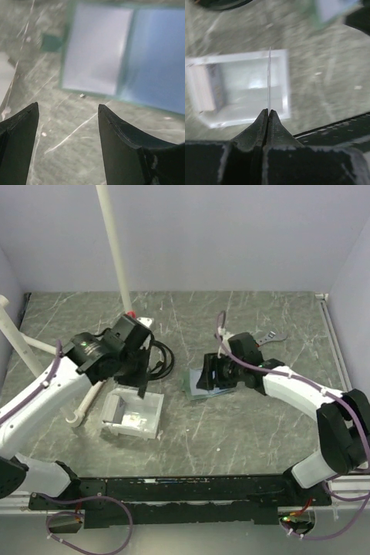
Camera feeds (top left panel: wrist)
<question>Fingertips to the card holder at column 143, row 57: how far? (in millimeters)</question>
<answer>About 94 millimeters</answer>
